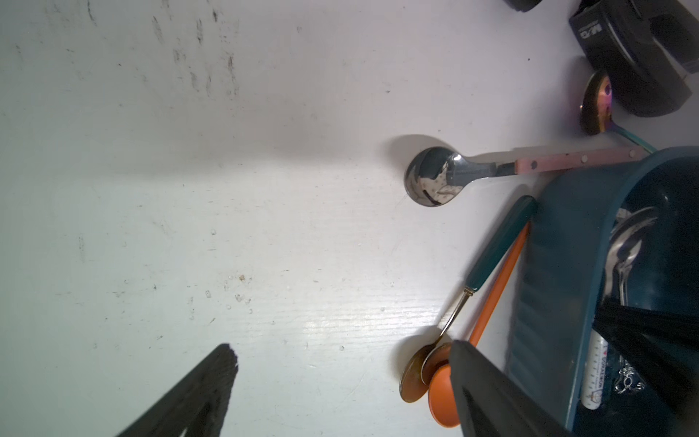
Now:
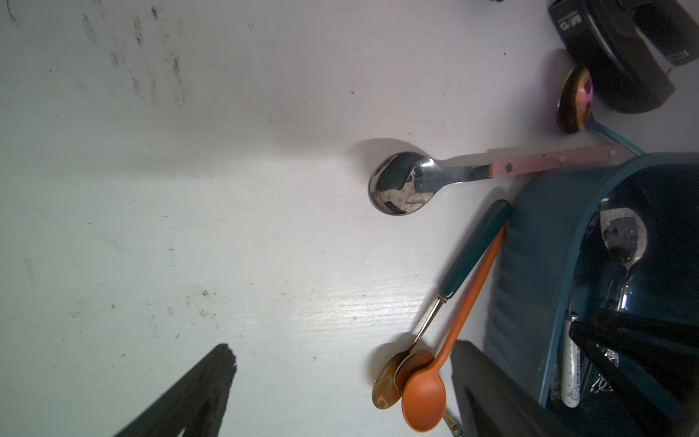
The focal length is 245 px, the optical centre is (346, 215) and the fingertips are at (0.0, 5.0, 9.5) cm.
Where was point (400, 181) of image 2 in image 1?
[434, 171]
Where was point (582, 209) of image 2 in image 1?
[611, 199]
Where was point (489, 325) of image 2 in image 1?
[514, 320]
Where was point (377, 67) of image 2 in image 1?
[411, 69]
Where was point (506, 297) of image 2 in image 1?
[532, 291]
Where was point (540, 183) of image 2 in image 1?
[564, 180]
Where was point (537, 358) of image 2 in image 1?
[569, 352]
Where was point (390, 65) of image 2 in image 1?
[423, 67]
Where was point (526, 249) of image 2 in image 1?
[553, 242]
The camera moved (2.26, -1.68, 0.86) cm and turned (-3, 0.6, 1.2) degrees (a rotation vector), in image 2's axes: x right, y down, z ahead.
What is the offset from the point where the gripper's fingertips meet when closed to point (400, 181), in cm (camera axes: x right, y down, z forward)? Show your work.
Match in image 1: (434, 171)
Lens distortion: small
With the camera's turn undone = (434, 171) rotated by (3, -0.6, -1.2) degrees = (431, 156)
Disparity in x = 431 - 400 = 31 px
Pixels from centre = 431 - 346 = 85 px
Depth = (focal length * move right - pixels from centre * move ahead) / disparity = (245 * 2.26 - 85 * 0.86) / 31 = (553.7 - 73.1) / 31 = 480.6 / 31 = 15.5 cm
Right of the camera = (x - centre x) * depth / focal length = (400 - 346) * 15.5 / 245 = 3.4 cm
Down from the camera = (y - centre y) * depth / focal length = (181 - 215) * 15.5 / 245 = -2.2 cm
From the fingertips = (right, down, depth) - fingertips = (3.4, -2.2, 15.5) - (0.0, 5.0, 9.5) = (3.4, -7.2, 6.0) cm
If I closed now, would that point be between the fingertips? no
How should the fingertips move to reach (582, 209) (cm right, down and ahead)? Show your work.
Match in image 1: (611, 199)
Lens distortion: small
With the camera's turn undone = (611, 199) rotated by (3, -0.6, -1.2) degrees = (606, 181)
Disparity in y = 181 - 209 = -28 px
Pixels from centre = 181 - 215 = -34 px
Depth = (focal length * move down - pixels from centre * move ahead) / disparity = (245 * (-1.68) - (-34) * 0.86) / (-28) = (-411.6 - (-29.24)) / (-28) = -382.36 / (-28) = 13.7 cm
Right of the camera = (x - centre x) * depth / focal length = (582 - 346) * 13.7 / 245 = 13.2 cm
Down from the camera = (y - centre y) * depth / focal length = (209 - 215) * 13.7 / 245 = -0.3 cm
From the fingertips = (right, down, depth) - fingertips = (13.2, -0.3, 13.7) - (0.0, 5.0, 9.5) = (13.2, -5.3, 4.2) cm
If I closed now, would that point be between the fingertips? no
